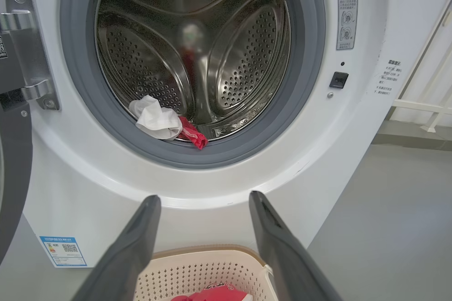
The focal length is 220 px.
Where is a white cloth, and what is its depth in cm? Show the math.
Position in the image: (159, 124)
Opposite edges: (130, 102), (179, 134)
Apparent size = sqrt((179 - 130)^2 + (134 - 102)^2) = 59 px
Real size ≈ 9.7 cm
Depth = focal length * real size / apparent size = 220 * 9.7 / 59 = 36.2 cm
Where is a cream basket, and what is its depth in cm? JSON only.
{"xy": [181, 270], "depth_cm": 42.7}
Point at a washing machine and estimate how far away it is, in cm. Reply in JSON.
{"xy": [281, 72], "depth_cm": 32.6}
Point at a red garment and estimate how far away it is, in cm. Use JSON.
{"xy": [190, 134], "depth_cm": 38.9}
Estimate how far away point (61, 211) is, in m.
0.361
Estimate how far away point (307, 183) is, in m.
0.384
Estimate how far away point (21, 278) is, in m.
0.447
